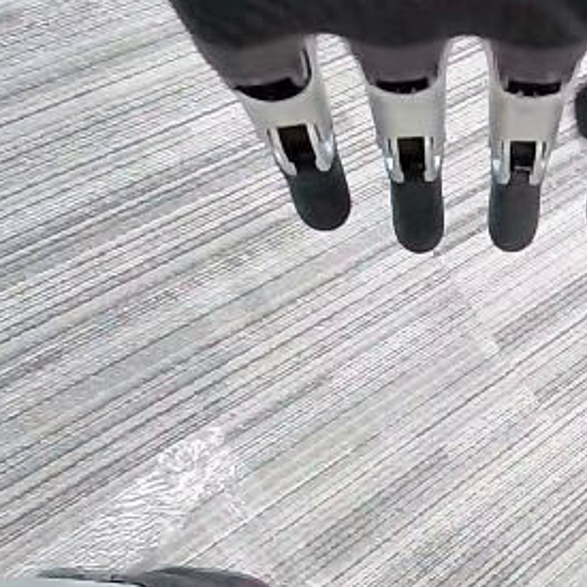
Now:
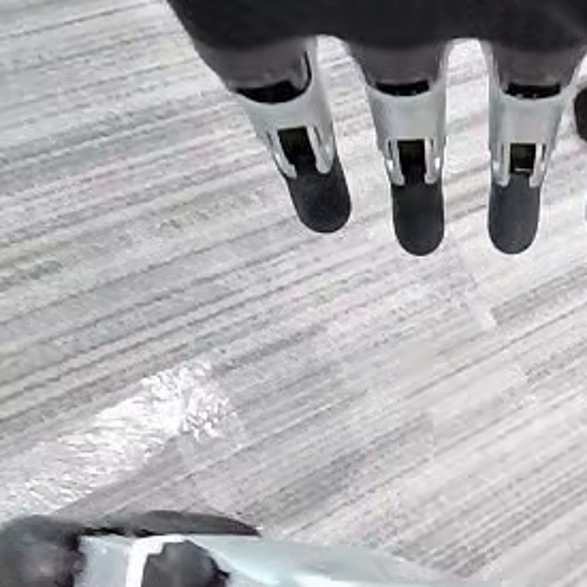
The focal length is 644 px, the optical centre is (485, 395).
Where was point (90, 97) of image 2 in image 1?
[71, 180]
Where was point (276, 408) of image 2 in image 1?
[293, 464]
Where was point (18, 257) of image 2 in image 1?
[19, 350]
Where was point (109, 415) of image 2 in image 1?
[128, 494]
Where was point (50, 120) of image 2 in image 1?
[33, 210]
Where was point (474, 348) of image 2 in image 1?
[481, 377]
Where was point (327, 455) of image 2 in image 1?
[349, 504]
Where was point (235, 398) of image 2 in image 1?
[250, 460]
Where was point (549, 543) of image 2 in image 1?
[579, 560]
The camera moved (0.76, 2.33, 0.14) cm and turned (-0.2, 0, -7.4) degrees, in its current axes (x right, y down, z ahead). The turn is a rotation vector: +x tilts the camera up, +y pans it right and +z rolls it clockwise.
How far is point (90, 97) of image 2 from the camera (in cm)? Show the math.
In image 1: (71, 180)
Lens distortion: small
With the camera's turn undone = (71, 180) rotated by (0.2, 0, 7.4) degrees = (102, 126)
Disparity in y = 126 - 97 = 29 px
Pixels from centre = 126 - 395 = -269 px
Depth = (focal length * move down - pixels from centre * move ahead) / disparity = (644 * 2.33 - (-269) * 0.14) / 29 = (1500.52 - (-37.66)) / 29 = 1538.18 / 29 = 53.0 cm
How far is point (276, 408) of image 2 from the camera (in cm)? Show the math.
In image 1: (293, 464)
Lens distortion: small
With the camera's turn undone = (293, 464) rotated by (0.2, 0, 7.4) degrees = (286, 436)
Disparity in y = 436 - 408 = 28 px
Pixels from centre = 436 - 395 = 41 px
Depth = (focal length * move down - pixels from centre * move ahead) / disparity = (644 * 2.33 - 41 * 0.14) / 28 = (1500.52 - 5.74) / 28 = 1494.78 / 28 = 53.4 cm
